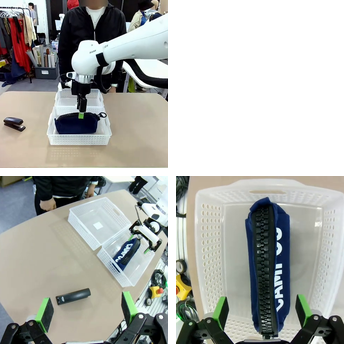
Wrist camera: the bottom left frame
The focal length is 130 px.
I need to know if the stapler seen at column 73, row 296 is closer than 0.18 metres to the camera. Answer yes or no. No.
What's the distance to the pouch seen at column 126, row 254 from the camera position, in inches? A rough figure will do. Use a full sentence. From the lens, the pouch seen at column 126, row 254 is about 21 inches away.
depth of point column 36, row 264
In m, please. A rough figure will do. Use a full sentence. From where the picture was taken, point column 36, row 264 is about 0.45 metres away.
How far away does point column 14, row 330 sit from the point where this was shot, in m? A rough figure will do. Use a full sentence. Point column 14, row 330 has a depth from the camera of 0.08 metres.
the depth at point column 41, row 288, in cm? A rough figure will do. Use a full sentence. The depth of point column 41, row 288 is 42 centimetres.
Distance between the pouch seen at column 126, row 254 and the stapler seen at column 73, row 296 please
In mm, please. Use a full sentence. The stapler seen at column 73, row 296 lies at a distance from the pouch seen at column 126, row 254 of about 290 millimetres.
